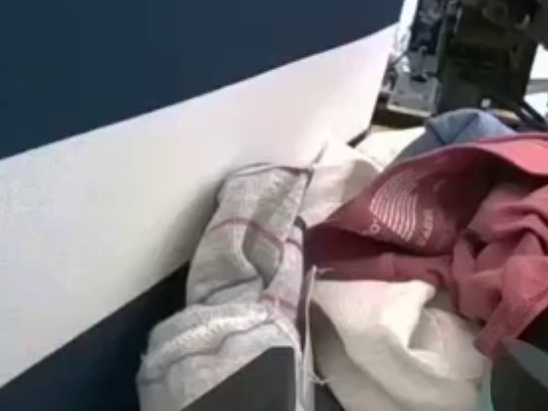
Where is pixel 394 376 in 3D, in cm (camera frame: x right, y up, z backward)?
(4.3, -6.1, -22.5)

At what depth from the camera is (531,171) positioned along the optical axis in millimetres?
236

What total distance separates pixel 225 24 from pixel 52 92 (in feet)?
0.223

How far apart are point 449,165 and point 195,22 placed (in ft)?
0.394

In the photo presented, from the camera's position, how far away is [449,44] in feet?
2.305

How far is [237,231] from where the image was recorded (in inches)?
9.07

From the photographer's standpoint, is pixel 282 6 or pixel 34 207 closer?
pixel 34 207

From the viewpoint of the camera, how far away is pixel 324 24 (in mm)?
267

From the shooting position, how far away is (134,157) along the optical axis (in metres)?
0.184

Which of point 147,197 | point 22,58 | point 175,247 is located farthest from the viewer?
point 175,247

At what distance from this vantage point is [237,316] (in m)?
0.205

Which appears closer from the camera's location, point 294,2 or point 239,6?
point 239,6

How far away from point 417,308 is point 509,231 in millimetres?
42

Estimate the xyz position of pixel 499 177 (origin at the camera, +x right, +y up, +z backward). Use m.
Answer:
(0.091, 0.011, -0.253)

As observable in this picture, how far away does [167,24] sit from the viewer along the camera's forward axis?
175 mm

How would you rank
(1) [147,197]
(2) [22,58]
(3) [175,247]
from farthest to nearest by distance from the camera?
(3) [175,247] > (1) [147,197] > (2) [22,58]

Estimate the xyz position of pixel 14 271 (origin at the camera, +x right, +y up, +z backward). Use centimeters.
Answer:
(-6.1, -1.6, -15.9)

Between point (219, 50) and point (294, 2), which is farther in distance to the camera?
point (294, 2)

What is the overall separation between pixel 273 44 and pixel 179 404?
0.125 m

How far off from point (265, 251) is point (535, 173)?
10.7cm

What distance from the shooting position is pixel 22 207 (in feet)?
0.505

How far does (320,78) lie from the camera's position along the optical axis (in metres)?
0.286

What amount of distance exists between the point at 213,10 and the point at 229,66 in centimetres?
2.5
